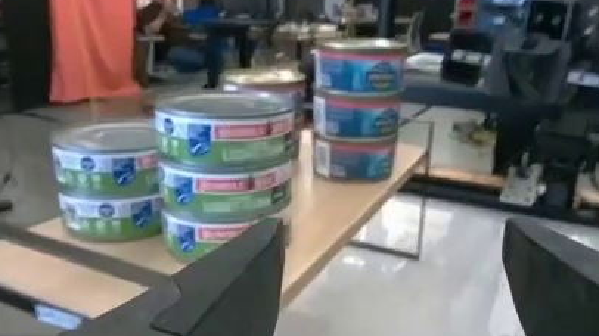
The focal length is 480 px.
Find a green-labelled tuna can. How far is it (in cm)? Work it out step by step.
Position in the image: (101, 220)
Opposite edges: (110, 199), (110, 241)
Size in pixels = 241 − 199 = 42 px
Actual size ≈ 2.8 cm
Distance from the camera = focal length × actual size / size in pixels = 480 × 2.8 / 42 = 32.0 cm
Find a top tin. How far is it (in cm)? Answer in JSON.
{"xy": [106, 136], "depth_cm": 32.0}
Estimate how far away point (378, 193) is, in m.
0.421
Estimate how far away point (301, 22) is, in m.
4.877
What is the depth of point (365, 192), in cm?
42.2
